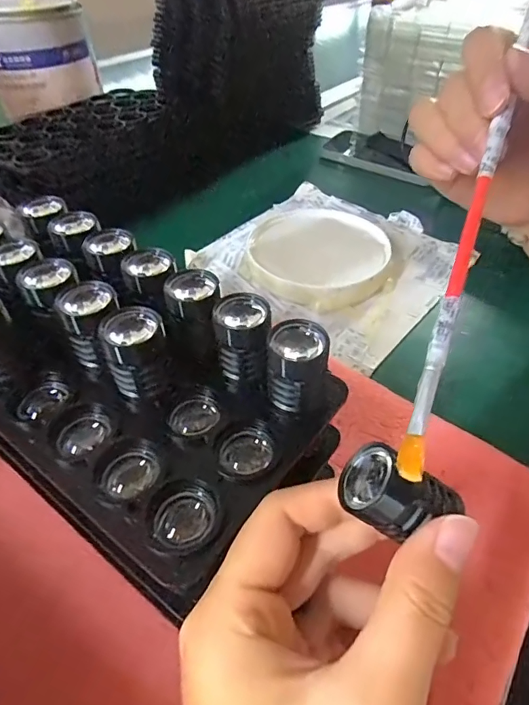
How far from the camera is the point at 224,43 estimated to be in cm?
46.3

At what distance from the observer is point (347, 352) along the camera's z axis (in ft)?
1.032

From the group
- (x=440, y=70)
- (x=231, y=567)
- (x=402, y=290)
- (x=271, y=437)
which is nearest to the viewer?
(x=231, y=567)

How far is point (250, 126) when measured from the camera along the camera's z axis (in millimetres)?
554

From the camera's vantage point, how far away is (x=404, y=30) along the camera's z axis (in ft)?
1.559

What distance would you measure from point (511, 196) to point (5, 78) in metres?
0.470

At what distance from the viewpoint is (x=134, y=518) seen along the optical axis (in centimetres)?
15.3

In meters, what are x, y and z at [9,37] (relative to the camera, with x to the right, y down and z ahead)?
(-0.241, -0.299, 0.439)

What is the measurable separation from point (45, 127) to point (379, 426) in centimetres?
37.9

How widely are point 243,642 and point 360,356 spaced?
214mm

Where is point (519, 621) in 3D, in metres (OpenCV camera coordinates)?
(0.108, 0.114, 0.189)

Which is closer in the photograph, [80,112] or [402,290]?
[402,290]

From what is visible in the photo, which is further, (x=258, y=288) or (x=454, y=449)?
(x=258, y=288)

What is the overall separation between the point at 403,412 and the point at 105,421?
0.543 ft

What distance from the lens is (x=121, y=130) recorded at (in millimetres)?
417

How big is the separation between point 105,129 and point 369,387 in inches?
13.13

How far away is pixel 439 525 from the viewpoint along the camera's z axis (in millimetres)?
126

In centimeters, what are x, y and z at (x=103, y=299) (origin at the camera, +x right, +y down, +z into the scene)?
(-6.3, -2.1, 18.1)

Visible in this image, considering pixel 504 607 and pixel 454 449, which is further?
pixel 454 449

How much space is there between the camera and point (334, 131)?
62.5 centimetres

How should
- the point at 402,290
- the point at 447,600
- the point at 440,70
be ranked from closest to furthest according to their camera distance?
1. the point at 447,600
2. the point at 402,290
3. the point at 440,70

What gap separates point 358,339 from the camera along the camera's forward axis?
0.323 metres

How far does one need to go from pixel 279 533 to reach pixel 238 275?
0.263 metres
